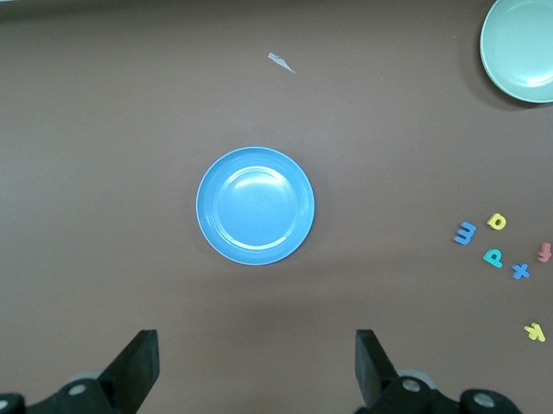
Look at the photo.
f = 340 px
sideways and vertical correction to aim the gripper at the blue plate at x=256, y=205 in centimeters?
Getting the TCP in line with the blue plate takes 3.0 cm to the left and 3.5 cm up.

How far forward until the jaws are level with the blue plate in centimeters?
Only counting the approach direction, the blue plate is forward of the fingertip plane by 41.6 cm.

